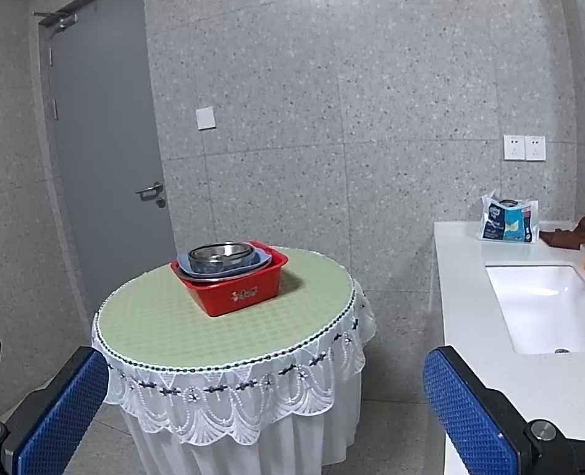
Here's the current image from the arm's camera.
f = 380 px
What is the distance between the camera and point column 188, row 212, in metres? 1.608m
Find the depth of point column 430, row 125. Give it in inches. 47.7in
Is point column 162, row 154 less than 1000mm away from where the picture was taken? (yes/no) No
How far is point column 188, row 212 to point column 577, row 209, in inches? 61.6in
